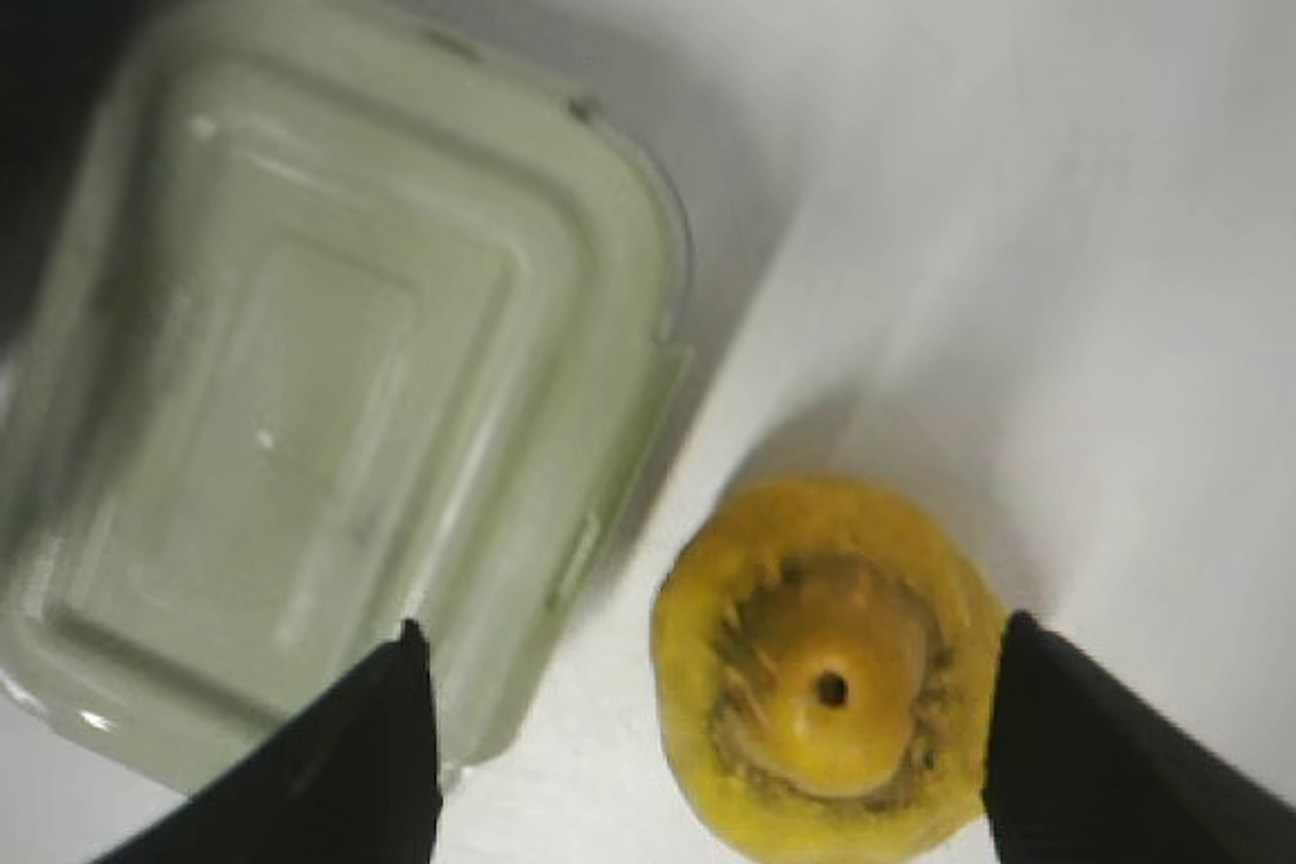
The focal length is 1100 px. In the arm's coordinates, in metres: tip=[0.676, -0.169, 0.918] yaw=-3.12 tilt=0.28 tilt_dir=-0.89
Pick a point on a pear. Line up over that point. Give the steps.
Pear: pixel (829, 665)
Spot straight below the gripper: (760, 581)
Offset right in the picture ≈ 0.012 m
Offset up in the picture ≈ -0.005 m
Picture right, in the arm's axes = (cos(yaw), sin(yaw)) = (cos(-3.12), sin(-3.12)) = (-1.000, -0.022)
Picture up, in the arm's axes = (-sin(yaw), cos(yaw)) = (0.022, -1.000)
Move = offset right × picture right + offset up × picture up = 0.012 × (-1.000, -0.022) + (-0.005) × (0.022, -1.000) = (-0.012, 0.005) m
New position = tip + move = (0.676, -0.169) + (-0.012, 0.005) = (0.664, -0.164) m
Length of the move = √((-0.012)² + 0.005²) = 0.013 m
Lined up before moving (within 0.02 m)? 0.013 < 0.02, so yes
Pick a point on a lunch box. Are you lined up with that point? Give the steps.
Lunch box: pixel (294, 430)
Spot straight below the gripper: (760, 581)
Offset right in the picture ≈ -0.077 m
Offset up in the picture ≈ 0.021 m
Picture right, in the arm's axes = (cos(yaw), sin(yaw)) = (cos(-3.12), sin(-3.12)) = (-1.000, -0.022)
Picture up, in the arm's axes = (-sin(yaw), cos(yaw)) = (0.022, -1.000)
Move = offset right × picture right + offset up × picture up = -0.077 × (-1.000, -0.022) + 0.021 × (0.022, -1.000) = (0.077, -0.019) m
New position = tip + move = (0.676, -0.169) + (0.077, -0.019) = (0.753, -0.188) m
Length of the move = √(0.077² + (-0.019)²) = 0.079 m
Lined up (within 0.02 m)? 0.079 ≥ 0.02, so no
